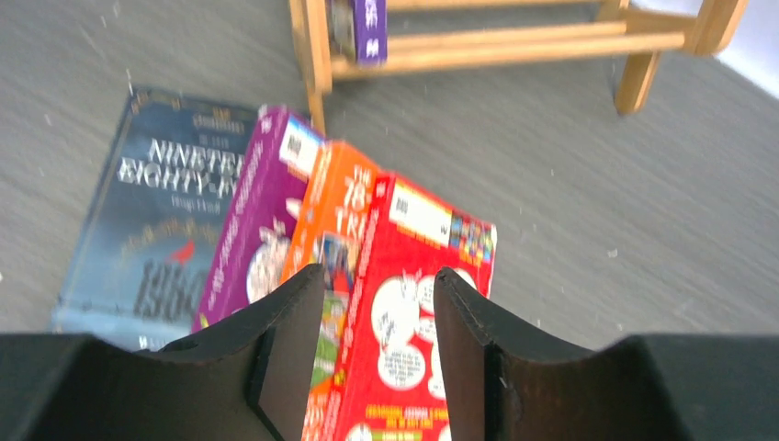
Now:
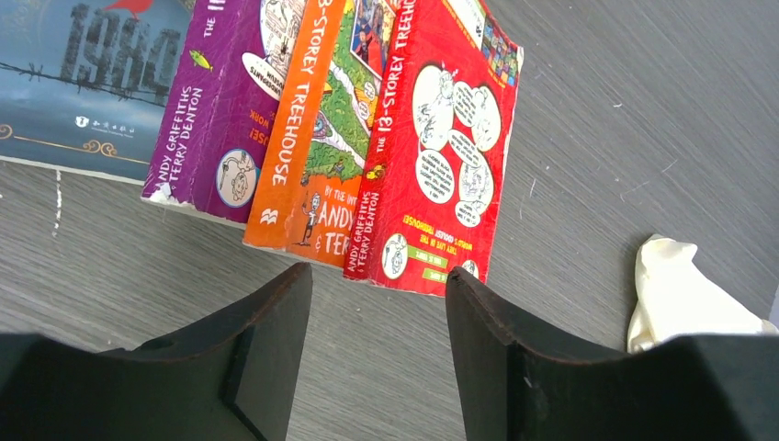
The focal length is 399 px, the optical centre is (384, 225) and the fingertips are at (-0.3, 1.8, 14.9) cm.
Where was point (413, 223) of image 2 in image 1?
[378, 411]
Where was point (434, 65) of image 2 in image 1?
[393, 278]
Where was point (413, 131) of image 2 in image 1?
[373, 339]
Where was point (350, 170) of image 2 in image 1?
[319, 377]
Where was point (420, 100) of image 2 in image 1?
[380, 312]
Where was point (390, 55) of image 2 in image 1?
[355, 279]
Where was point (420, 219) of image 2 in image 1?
[385, 405]
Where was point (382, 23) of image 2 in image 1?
[346, 259]
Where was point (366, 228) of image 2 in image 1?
[331, 422]
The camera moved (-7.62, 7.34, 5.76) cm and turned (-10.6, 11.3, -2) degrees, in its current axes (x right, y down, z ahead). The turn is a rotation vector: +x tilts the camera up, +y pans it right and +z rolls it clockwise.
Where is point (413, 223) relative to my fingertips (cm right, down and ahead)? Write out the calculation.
Match in image 1: (378, 411)
Lens distortion: small
Corrected for the turn = (378, 411) rotated by (10.6, -11.3, 2) degrees = (296, 329)
Parallax in x = 296 - 413 = -117 px
Pixels from centre = 296 - 384 = -88 px
Depth = (focal length × move right - pixels from centre × move ahead) / parallax = (399 × (-7.62) - (-88) × 5.76) / (-117) = (-3040.38 - (-506.88)) / (-117) = -2533.5 / (-117) = 21.7 cm
Right of the camera = (x - centre x) × depth / focal length = (413 - 384) × 21.7 / 399 = 1.6 cm
Down from the camera = (y - centre y) × depth / focal length = (223 - 225) × 21.7 / 399 = -0.1 cm
Offset = (right, down, depth) - fingertips = (1.6, -0.1, 21.7) - (-0.3, 1.8, 14.9) = (1.9, -1.9, 6.8) cm
Between the fingers? no
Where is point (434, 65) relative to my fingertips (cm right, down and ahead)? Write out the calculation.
Match in image 1: (393, 278)
Lens distortion: small
Corrected for the turn = (393, 278) rotated by (10.6, -11.3, 2) degrees = (313, 203)
Parallax in y = 203 - 65 = 138 px
Pixels from centre = 203 - 225 = -22 px
Depth = (focal length × move down - pixels from centre × move ahead) / parallax = (399 × 7.34 - (-22) × 5.76) / 138 = (2928.66 - (-126.72)) / 138 = 3055.38 / 138 = 22.1 cm
Right of the camera = (x - centre x) × depth / focal length = (434 - 384) × 22.1 / 399 = 2.8 cm
Down from the camera = (y - centre y) × depth / focal length = (65 - 225) × 22.1 / 399 = -8.9 cm
Offset = (right, down, depth) - fingertips = (2.8, -8.9, 22.1) - (-0.3, 1.8, 14.9) = (3.1, -10.7, 7.2) cm
Between the fingers? no
